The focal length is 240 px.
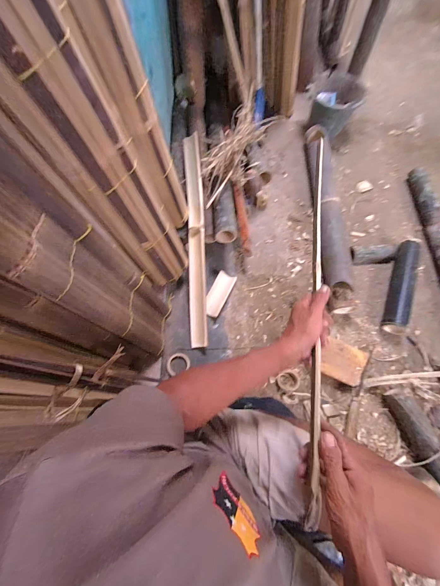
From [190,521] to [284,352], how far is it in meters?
0.269

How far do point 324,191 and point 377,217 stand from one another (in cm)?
26.5

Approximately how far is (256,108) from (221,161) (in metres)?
0.433

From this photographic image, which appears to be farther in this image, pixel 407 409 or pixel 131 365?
pixel 407 409

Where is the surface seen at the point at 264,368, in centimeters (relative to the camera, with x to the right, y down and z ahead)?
(7.2, 12.3, 38.9)

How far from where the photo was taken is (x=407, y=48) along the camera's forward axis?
1.505 metres

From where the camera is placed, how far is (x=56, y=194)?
0.396 meters

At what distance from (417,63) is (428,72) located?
9.1 centimetres

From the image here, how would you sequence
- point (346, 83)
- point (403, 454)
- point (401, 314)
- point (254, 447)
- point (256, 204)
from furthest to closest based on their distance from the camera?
point (346, 83), point (256, 204), point (401, 314), point (403, 454), point (254, 447)

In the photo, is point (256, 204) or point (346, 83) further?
point (346, 83)

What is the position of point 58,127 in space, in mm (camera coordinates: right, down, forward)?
(-233, -239, 347)

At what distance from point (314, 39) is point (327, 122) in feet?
1.296

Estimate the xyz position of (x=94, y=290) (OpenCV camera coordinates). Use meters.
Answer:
(-0.236, -0.005, 0.451)

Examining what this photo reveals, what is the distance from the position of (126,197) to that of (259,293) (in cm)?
54.7

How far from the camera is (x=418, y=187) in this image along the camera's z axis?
1.005 m

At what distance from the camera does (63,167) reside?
387 mm

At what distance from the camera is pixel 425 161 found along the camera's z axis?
1.112m

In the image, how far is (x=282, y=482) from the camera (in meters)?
0.396

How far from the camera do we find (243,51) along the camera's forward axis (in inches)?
35.94

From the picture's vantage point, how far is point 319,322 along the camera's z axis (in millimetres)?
404

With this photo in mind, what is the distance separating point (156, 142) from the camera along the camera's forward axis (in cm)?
56.7

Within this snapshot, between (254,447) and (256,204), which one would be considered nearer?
(254,447)

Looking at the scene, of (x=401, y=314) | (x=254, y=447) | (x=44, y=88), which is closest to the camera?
(x=44, y=88)
